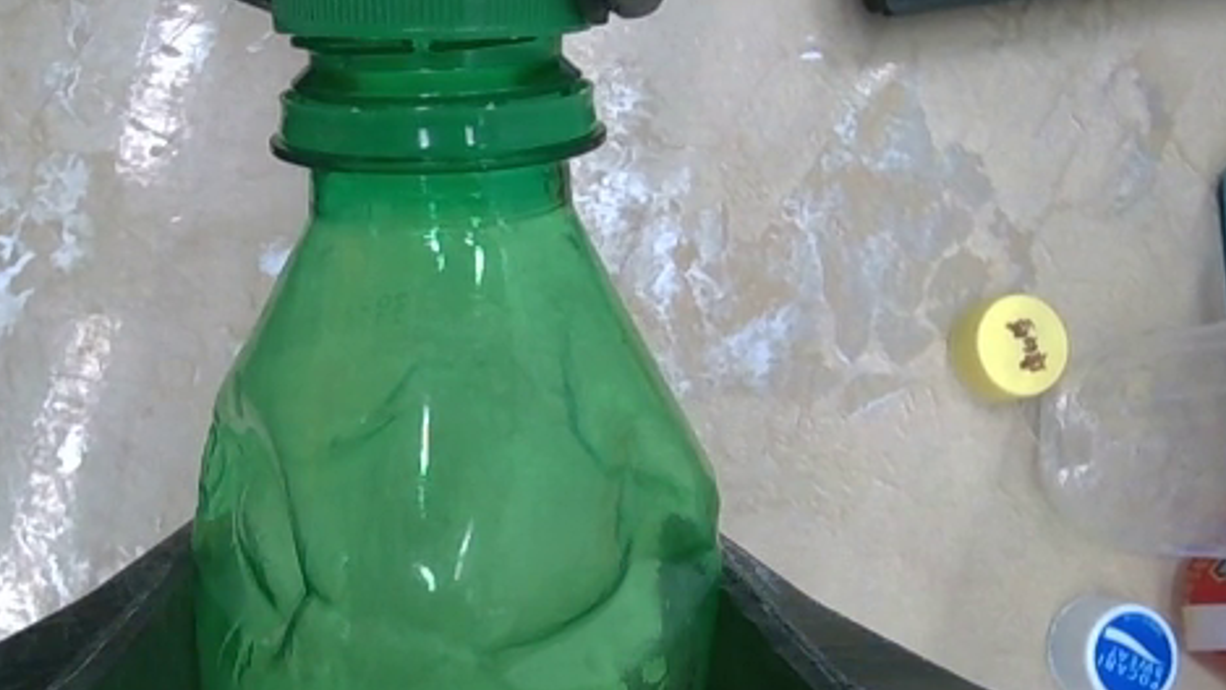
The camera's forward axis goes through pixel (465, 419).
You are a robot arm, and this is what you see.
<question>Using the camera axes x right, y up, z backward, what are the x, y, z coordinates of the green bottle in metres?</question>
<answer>(-0.001, -0.009, -0.094)</answer>
